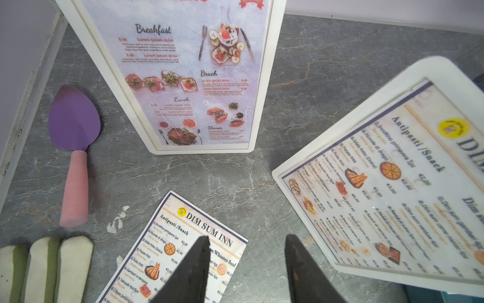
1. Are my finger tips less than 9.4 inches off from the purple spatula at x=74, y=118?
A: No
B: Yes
A
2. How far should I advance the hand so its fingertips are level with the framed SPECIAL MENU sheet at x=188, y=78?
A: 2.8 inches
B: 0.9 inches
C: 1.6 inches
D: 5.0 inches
D
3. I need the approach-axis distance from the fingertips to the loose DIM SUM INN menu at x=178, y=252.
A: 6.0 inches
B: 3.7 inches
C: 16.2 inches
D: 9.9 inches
B
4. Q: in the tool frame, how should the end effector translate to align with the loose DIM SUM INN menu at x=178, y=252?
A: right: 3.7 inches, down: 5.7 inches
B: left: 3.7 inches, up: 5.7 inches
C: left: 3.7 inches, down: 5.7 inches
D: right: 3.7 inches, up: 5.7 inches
C
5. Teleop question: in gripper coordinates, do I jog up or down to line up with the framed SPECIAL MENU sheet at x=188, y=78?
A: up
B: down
A
